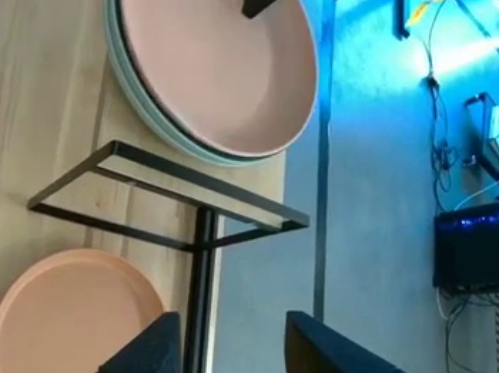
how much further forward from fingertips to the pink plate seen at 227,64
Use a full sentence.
Along where the gripper points, the separation between its tips and the pink plate seen at 227,64 is 32.0 cm.
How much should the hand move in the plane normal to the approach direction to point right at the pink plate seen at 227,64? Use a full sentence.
The sideways and vertical offset from the gripper's axis to the pink plate seen at 227,64 is 1.4 cm to the right and 6.7 cm up.
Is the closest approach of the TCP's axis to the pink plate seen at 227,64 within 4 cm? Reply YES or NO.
NO
